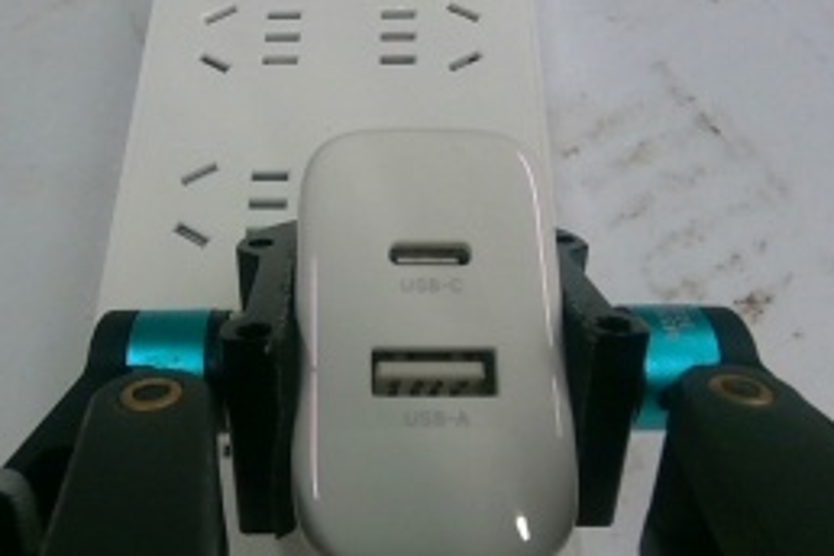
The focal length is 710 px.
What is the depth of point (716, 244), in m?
0.16
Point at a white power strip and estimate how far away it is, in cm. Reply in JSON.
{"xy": [318, 43], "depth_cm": 15.2}
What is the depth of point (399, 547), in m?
0.08
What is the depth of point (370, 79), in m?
0.15
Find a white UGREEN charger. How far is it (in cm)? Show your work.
Location: (431, 454)
Opposite edges: (305, 352), (560, 352)
Size in pixels = 560 − 305 = 255 px
Real size ≈ 3.2 cm
Distance = focal length × real size ÷ size in pixels = 710 × 3.2 ÷ 255 = 8.9 cm
